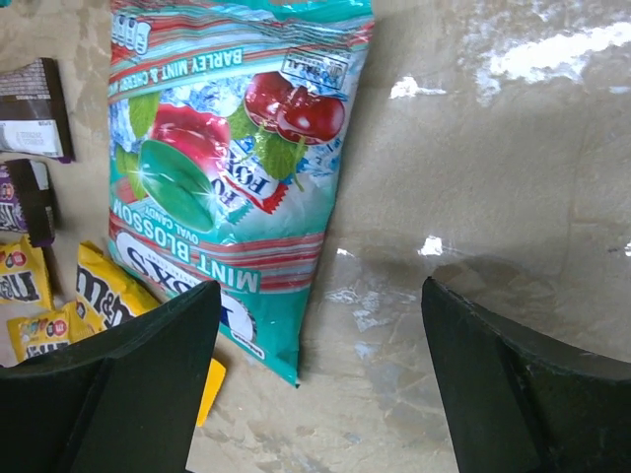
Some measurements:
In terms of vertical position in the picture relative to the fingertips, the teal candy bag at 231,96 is further up.
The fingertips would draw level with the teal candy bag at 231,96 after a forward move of 4.4 centimetres.
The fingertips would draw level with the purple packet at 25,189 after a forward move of 11.7 centimetres.
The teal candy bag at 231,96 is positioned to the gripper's left.
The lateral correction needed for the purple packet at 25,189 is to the left.
